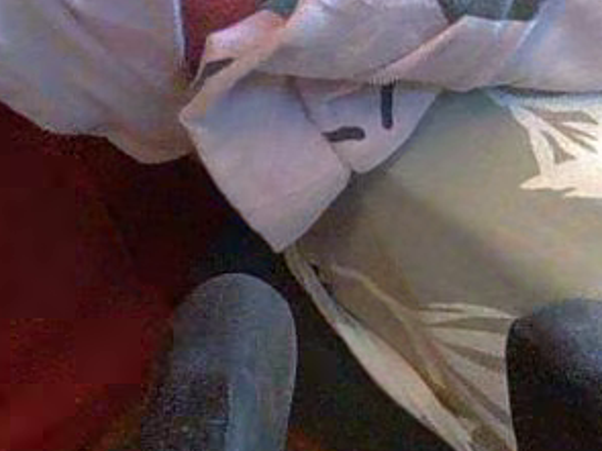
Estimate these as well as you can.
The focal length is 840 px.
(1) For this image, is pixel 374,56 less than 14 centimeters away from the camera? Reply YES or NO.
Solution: NO
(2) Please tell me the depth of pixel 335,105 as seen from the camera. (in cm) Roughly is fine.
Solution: approx. 29 centimeters
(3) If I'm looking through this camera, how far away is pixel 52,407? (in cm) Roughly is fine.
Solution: approx. 58 centimeters
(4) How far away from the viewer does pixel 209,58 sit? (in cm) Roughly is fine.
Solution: approx. 26 centimeters
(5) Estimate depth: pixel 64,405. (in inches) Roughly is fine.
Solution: approx. 23 inches
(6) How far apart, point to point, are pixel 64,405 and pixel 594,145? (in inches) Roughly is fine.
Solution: approx. 17 inches
